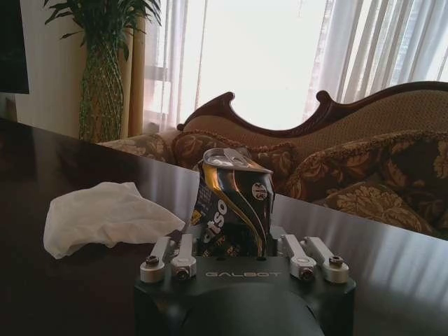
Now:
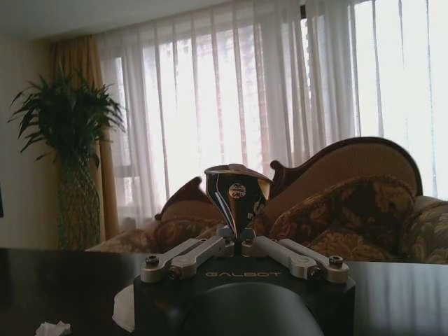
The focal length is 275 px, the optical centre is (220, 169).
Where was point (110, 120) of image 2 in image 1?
[146, 7]
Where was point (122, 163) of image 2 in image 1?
[154, 63]
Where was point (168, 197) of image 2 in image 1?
[195, 108]
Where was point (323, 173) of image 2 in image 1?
[378, 118]
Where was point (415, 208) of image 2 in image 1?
out of view
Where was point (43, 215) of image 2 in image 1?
[70, 102]
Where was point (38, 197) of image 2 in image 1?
[65, 82]
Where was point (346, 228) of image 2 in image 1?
[386, 185]
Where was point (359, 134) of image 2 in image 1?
[438, 79]
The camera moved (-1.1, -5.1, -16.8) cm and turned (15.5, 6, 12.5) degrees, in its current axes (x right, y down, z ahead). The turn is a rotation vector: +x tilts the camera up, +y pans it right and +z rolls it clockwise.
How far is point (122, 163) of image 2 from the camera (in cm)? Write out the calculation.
Match in image 1: (154, 63)
Lens distortion: small
Corrected for the turn = (154, 63) rotated by (-15.5, -6, -12.5) degrees = (114, 159)
Disparity in x = 114 - 122 = -8 px, too small to triangulate
Depth by eye ≈ 275.0 cm
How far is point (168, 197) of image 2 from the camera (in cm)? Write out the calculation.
Match in image 1: (195, 108)
Lens distortion: small
Corrected for the turn = (195, 108) rotated by (-15.5, -6, -12.5) degrees = (162, 192)
Disparity in x = 162 - 168 = -6 px, too small to triangulate
Depth by eye ≈ 260.6 cm
